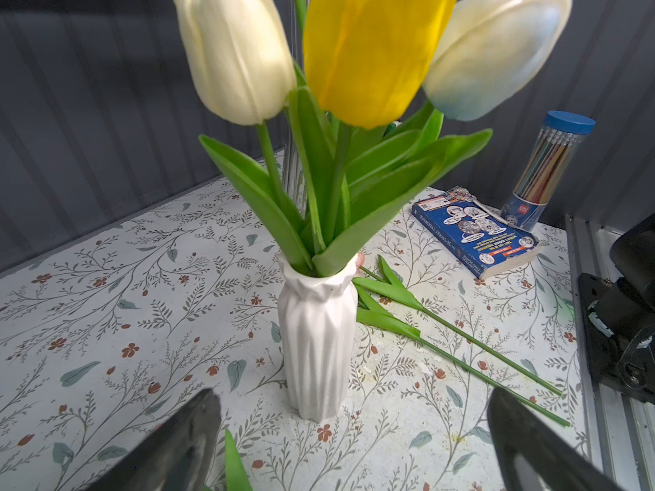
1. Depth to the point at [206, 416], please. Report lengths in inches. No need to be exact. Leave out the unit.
4
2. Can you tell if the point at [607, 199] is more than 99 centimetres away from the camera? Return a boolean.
false
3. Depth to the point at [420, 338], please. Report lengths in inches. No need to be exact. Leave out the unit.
13
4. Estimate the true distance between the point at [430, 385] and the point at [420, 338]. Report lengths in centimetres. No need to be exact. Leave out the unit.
5
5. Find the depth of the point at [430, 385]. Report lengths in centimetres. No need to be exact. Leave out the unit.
30
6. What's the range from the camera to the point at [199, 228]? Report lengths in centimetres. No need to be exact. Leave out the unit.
50
